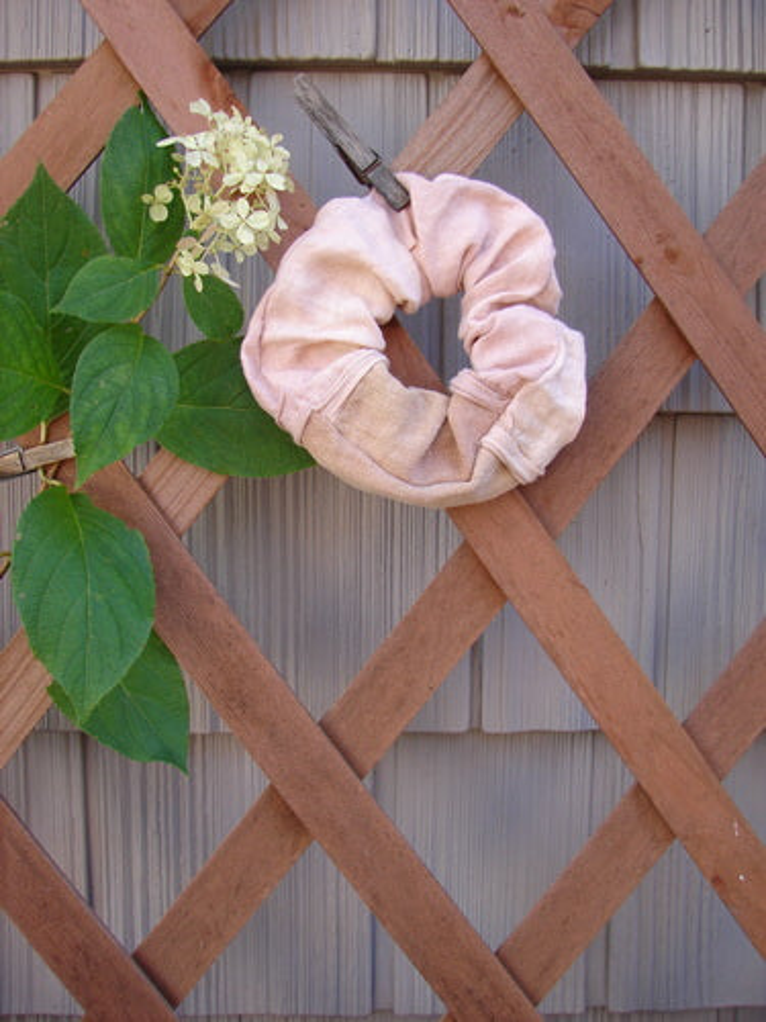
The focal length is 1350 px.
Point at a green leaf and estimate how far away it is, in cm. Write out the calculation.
Position in the image: (82, 593)
Opposite edges: (62, 487), (99, 702)
Span in the image = √((99 - 62)² + (702 - 487)²) = 218 px
Physical span ≈ 9.6 cm
Distance from the camera = focal length × physical span / span in the image = 1350 × 9.6 / 218 = 59.4 cm
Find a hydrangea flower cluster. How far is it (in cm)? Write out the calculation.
Position in the image: (223, 193)
Opposite edges: (201, 289), (240, 113)
Span in the image = √((240 - 201)² + (289 - 113)²) = 180 px
Physical span ≈ 7.8 cm
Distance from the camera = focal length × physical span / span in the image = 1350 × 7.8 / 180 = 58.5 cm
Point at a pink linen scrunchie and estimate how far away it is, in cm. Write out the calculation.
Position in the image: (352, 362)
Opposite edges: (282, 260), (572, 436)
Span in the image = √((572 - 282)² + (436 - 260)²) = 339 px
Physical span ≈ 15.2 cm
Distance from the camera = focal length × physical span / span in the image = 1350 × 15.2 / 339 = 60.5 cm
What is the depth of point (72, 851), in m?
0.758
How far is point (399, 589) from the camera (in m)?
0.732
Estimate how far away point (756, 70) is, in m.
0.693
